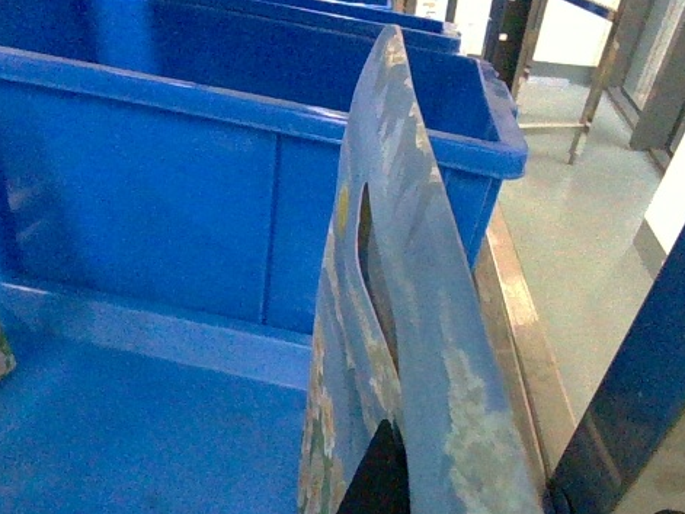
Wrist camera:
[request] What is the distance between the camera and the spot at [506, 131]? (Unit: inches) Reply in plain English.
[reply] Relative to the camera, the spot at [506, 131] sits at a depth of 13.7 in.
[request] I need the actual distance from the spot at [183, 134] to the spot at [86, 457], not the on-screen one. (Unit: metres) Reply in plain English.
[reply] The estimated distance from the spot at [86, 457] to the spot at [183, 134] is 0.188 m.
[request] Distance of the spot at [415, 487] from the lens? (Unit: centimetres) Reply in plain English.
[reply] The camera is separated from the spot at [415, 487] by 7.7 cm.
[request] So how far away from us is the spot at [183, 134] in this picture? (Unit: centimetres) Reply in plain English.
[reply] From the viewpoint of this photo, the spot at [183, 134] is 34.2 cm away.
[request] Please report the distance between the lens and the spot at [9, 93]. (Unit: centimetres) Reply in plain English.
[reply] From the lens, the spot at [9, 93] is about 34.6 cm away.
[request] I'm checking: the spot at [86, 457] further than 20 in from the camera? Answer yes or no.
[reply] No
